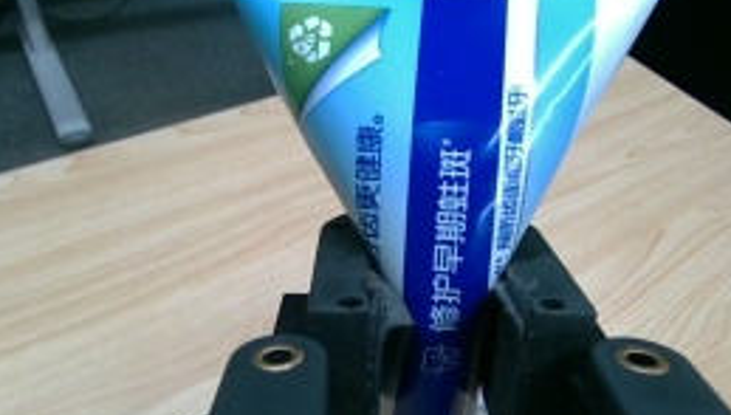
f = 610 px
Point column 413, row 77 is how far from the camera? 3.1 inches
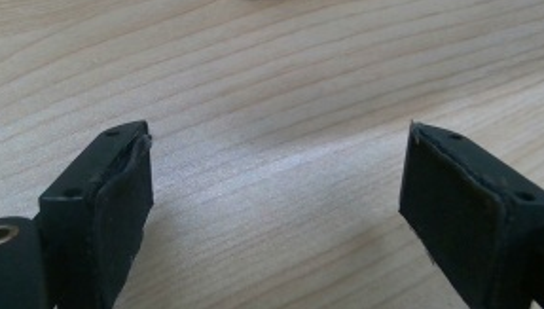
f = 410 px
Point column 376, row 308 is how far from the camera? 4.2 inches
